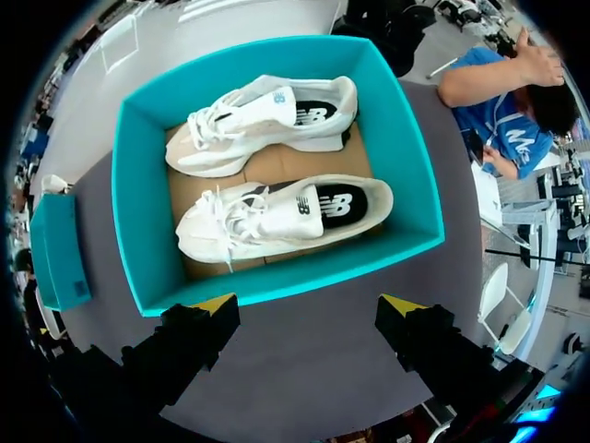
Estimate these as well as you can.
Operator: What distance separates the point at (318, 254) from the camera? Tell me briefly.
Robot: I'd say 28.5 cm.
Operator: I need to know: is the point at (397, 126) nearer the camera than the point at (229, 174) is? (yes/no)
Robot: yes
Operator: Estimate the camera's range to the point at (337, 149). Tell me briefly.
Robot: Roughly 29.2 cm from the viewpoint.
